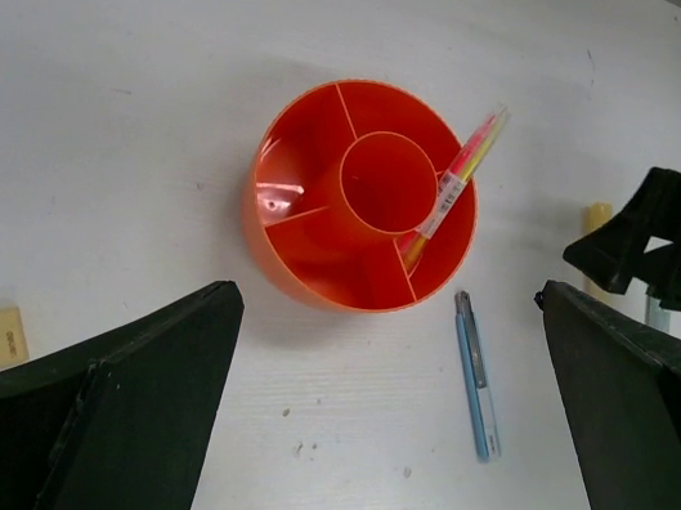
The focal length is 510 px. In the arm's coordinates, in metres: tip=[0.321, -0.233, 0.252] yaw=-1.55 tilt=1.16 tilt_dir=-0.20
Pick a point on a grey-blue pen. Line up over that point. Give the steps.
Grey-blue pen: at (482, 415)
Spot straight below the gripper: (257, 325)
Error right in the picture: about 0.184 m
Error up in the picture: about -0.072 m
Picture right, in the arm's axes = (cos(yaw), sin(yaw)) = (cos(-1.55), sin(-1.55)) = (0.021, -1.000)
Picture up, in the arm's axes = (-sin(yaw), cos(yaw)) = (1.000, 0.021)
Move = error right * picture right + error up * picture up = 0.184 * (0.021, -1.000) + (-0.072) * (1.000, 0.021) = (-0.068, -0.186) m
New position = tip + move = (0.321, -0.233) + (-0.068, -0.186) = (0.253, -0.419) m
Length of the move = sqrt((-0.068)^2 + (-0.186)^2) = 0.198 m
Lined up already (within 0.02 m)? 0.198 >= 0.02, so no
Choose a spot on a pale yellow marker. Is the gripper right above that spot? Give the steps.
Pale yellow marker: at (596, 213)
Spot straight below the gripper: (257, 325)
Error right in the picture: about 0.321 m
Error up in the picture: about 0.114 m
Picture right, in the arm's axes = (cos(yaw), sin(yaw)) = (cos(-1.55), sin(-1.55)) = (0.021, -1.000)
Picture up, in the arm's axes = (-sin(yaw), cos(yaw)) = (1.000, 0.021)
Move = error right * picture right + error up * picture up = 0.321 * (0.021, -1.000) + 0.114 * (1.000, 0.021) = (0.121, -0.319) m
New position = tip + move = (0.321, -0.233) + (0.121, -0.319) = (0.442, -0.552) m
Length of the move = sqrt(0.121^2 + (-0.319)^2) = 0.341 m
Lined up (within 0.02 m)? 0.341 >= 0.02, so no
